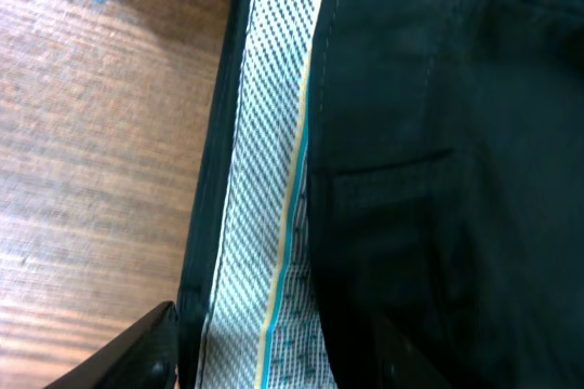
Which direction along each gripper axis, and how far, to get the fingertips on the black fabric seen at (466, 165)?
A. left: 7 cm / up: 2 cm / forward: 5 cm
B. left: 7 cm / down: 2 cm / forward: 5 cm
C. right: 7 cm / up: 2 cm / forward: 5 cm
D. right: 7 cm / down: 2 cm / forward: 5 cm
C.
